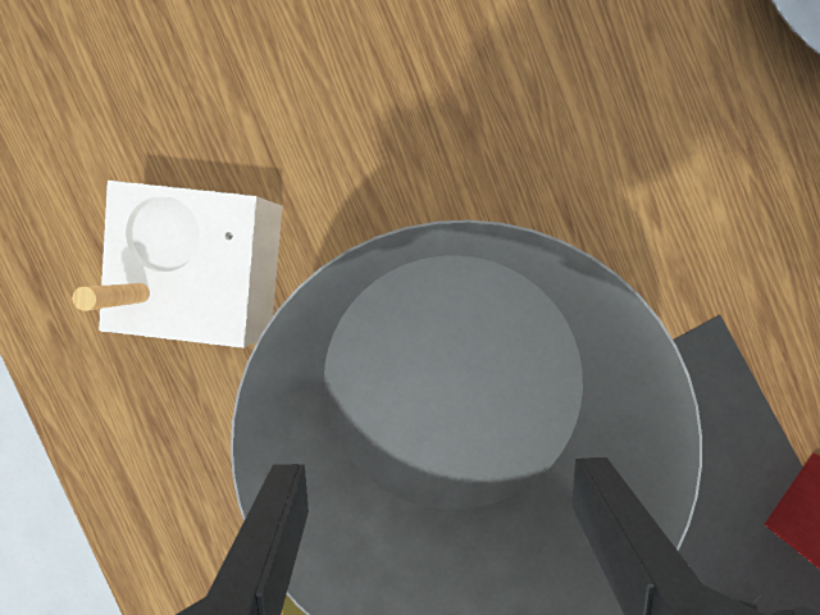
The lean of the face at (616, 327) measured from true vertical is 4 deg.
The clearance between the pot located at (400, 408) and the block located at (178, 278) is 3.3 centimeters.
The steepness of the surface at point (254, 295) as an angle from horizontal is 89 deg.
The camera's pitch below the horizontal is 84 deg.
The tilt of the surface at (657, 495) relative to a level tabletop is 89 deg.
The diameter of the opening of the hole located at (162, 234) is 4.6 centimeters.
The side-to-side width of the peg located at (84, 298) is 1.2 centimeters.
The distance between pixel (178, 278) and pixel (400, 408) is 16.7 centimeters.
